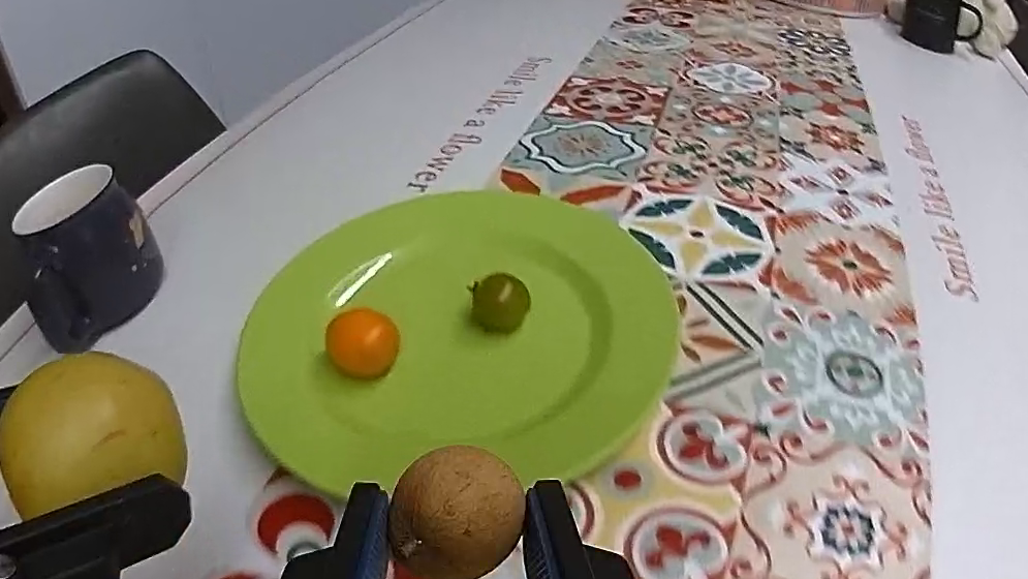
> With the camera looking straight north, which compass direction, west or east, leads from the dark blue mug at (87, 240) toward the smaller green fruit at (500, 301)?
east
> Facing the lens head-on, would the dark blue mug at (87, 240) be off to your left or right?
right
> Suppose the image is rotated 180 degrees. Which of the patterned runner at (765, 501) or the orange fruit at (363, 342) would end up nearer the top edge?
the patterned runner
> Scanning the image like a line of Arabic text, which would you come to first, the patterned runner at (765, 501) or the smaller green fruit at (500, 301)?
the patterned runner
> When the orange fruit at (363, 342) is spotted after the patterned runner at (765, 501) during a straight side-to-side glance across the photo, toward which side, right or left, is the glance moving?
left
